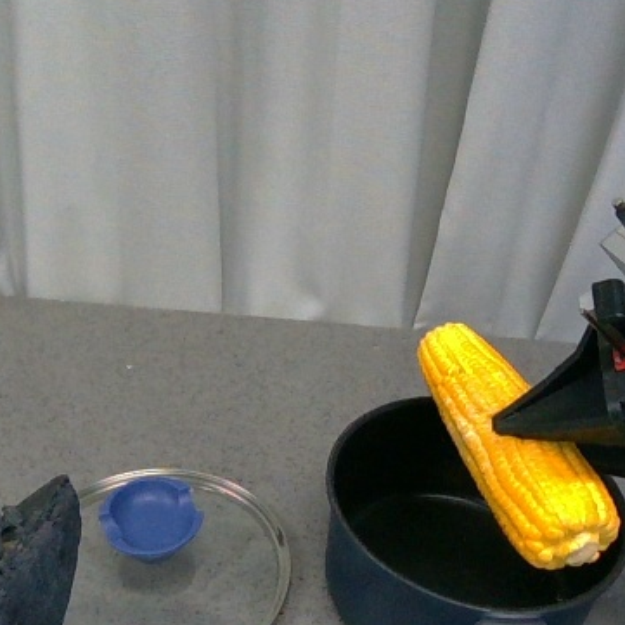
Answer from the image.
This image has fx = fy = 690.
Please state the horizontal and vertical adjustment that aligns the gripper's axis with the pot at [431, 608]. 5.4 centimeters to the right; 19.9 centimeters down
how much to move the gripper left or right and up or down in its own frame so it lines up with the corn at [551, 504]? 10.0 centimeters to the right; 13.1 centimeters down
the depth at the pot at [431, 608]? approximately 33.6 centimeters
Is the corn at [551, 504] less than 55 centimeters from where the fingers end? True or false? true
